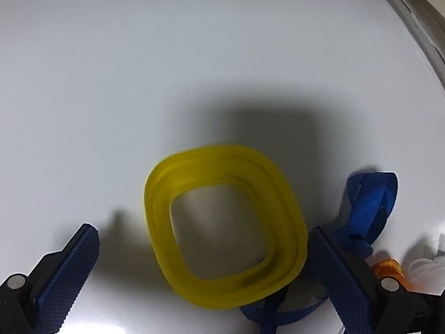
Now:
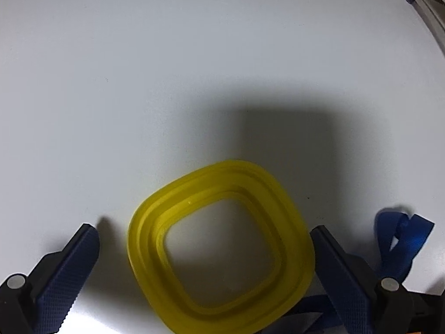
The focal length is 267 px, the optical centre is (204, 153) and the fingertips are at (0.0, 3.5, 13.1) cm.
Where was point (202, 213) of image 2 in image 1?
[198, 192]
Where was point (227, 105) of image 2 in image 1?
[216, 103]
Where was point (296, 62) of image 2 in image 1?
[270, 56]
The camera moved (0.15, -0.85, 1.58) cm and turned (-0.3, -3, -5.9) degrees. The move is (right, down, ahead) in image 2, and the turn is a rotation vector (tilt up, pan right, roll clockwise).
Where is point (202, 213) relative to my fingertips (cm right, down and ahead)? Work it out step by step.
Match in image 1: (198, 192)
Lens distortion: small
Corrected for the turn = (198, 192) rotated by (0.3, 3, 5.9) degrees = (208, 190)
Disparity in y = 190 − 213 = -23 px
Pixels from centre = 190 − 153 = 37 px
Depth = (focal length × move down − pixels from centre × move ahead) ÷ disparity = (267 × (-0.85) − 37 × 1.58) ÷ (-23) = (-226.95 − 58.46) ÷ (-23) = -285.41 ÷ (-23) = 12.4 cm
Right of the camera = (x − centre x) × depth ÷ focal length = (202 − 204) × 12.4 ÷ 267 = -0.1 cm
Down from the camera = (y − centre y) × depth ÷ focal length = (213 − 153) × 12.4 ÷ 267 = 2.8 cm
Offset = (right, down, depth) − fingertips = (-0.1, 2.8, 12.4) − (0.0, 3.5, 13.1) = (-0.1, -0.7, -0.7) cm
Between the fingers? yes
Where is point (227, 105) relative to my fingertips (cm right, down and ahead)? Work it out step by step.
Match in image 1: (216, 103)
Lens distortion: small
Corrected for the turn = (216, 103) rotated by (0.3, 3, 5.9) degrees = (235, 104)
Disparity in x = 235 − 227 = 8 px, too small to triangulate
Estimated depth ≈ 14.5 cm
Right of the camera = (x − centre x) × depth ÷ focal length = (227 − 204) × 14.5 ÷ 267 = 1.2 cm
Down from the camera = (y − centre y) × depth ÷ focal length = (105 − 153) × 14.5 ÷ 267 = -2.6 cm
Offset = (right, down, depth) − fingertips = (1.2, -2.6, 14.5) − (0.0, 3.5, 13.1) = (1.2, -6.1, 1.4) cm
Between the fingers? no
